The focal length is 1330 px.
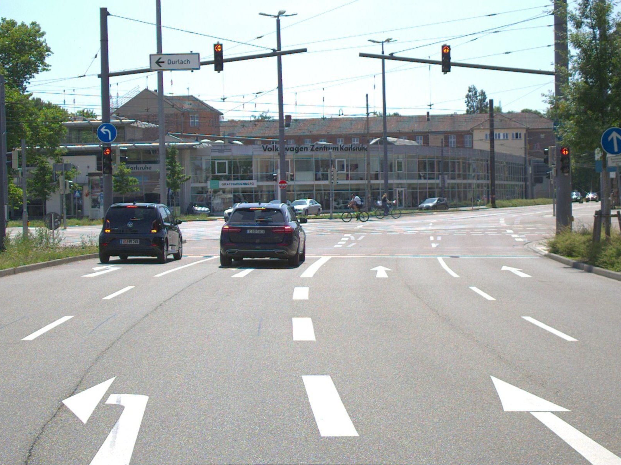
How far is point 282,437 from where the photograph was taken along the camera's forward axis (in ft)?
28.9

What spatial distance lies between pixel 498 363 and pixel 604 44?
2076 centimetres

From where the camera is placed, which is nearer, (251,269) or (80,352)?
(80,352)

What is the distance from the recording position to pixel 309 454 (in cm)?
837

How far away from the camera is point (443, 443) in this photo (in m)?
8.68

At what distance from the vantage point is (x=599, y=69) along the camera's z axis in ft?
104

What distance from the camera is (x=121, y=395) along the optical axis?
10662mm

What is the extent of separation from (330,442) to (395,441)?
43cm

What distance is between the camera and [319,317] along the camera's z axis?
17.7 meters

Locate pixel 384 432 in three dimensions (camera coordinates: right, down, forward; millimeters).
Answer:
(502, 1359, 9117)

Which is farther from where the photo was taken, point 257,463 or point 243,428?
point 243,428

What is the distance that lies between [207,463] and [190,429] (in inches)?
44.4

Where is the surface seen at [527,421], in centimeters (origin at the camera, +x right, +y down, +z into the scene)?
(154, 133, 948)

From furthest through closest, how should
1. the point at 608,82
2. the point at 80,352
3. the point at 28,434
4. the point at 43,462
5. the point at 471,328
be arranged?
the point at 608,82 > the point at 471,328 > the point at 80,352 > the point at 28,434 > the point at 43,462

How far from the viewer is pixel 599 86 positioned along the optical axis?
31.2 metres

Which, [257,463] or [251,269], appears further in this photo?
[251,269]

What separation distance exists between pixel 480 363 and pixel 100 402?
4.20 metres

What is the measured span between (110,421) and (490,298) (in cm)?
1257

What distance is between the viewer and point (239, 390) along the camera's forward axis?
36.2 feet

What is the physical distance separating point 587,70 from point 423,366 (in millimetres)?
20399

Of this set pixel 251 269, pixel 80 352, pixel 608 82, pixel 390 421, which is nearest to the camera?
pixel 390 421

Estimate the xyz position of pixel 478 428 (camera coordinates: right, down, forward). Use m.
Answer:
(1.16, 1.35, 9.20)

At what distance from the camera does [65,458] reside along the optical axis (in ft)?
26.5
